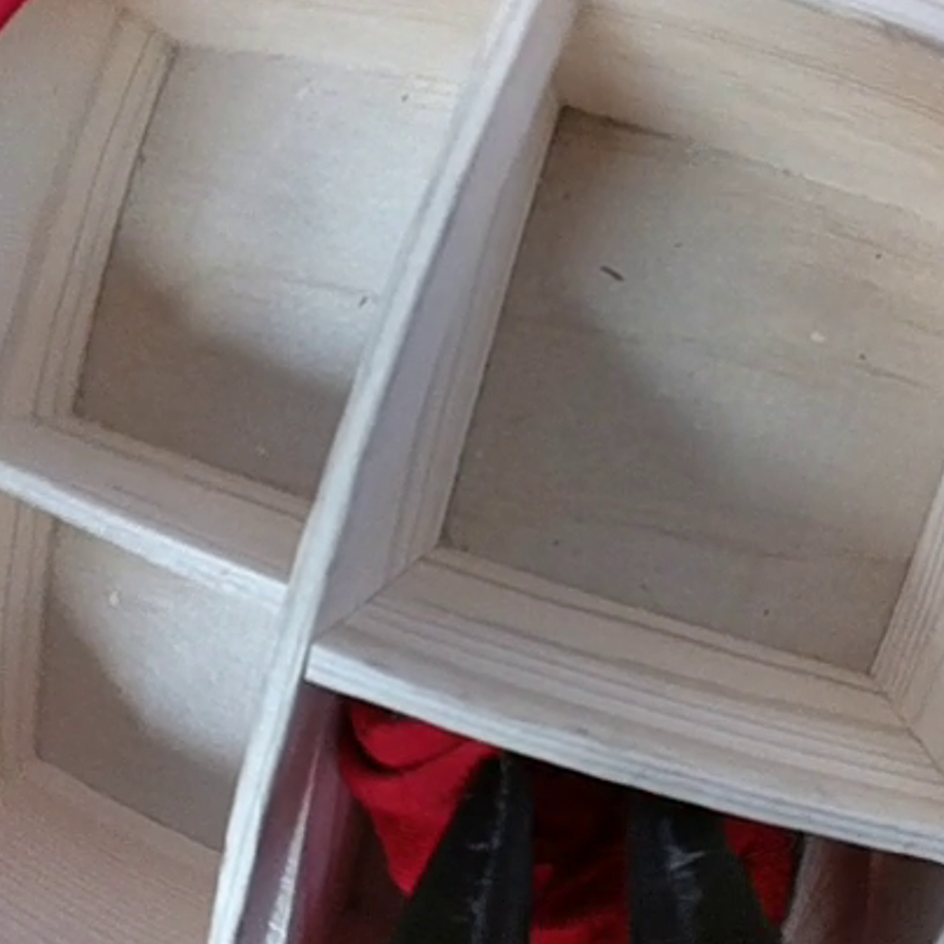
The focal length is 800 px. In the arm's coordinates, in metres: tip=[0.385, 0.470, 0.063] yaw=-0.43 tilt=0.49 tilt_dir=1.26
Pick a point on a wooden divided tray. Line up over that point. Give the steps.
Wooden divided tray: at (667, 356)
Going straight down, the gripper lands at: (583, 766)
Gap right in the image ≈ 0.009 m
Gap up in the image ≈ 0.044 m
Image right, in the arm's axes = (cos(yaw), sin(yaw)) = (cos(-0.43), sin(-0.43)) = (0.909, -0.417)
Image up, in the arm's axes = (-sin(yaw), cos(yaw)) = (0.417, 0.909)
Move = gap right * image right + gap up * image up = 0.009 * (0.909, -0.417) + 0.044 * (0.417, 0.909) = (0.027, 0.036) m
New position = tip + move = (0.385, 0.470) + (0.027, 0.036) = (0.412, 0.506) m
Distance to move = sqrt(0.027^2 + 0.036^2) = 0.045 m
Already lined up (within 0.02 m)? 0.045 >= 0.02, so no
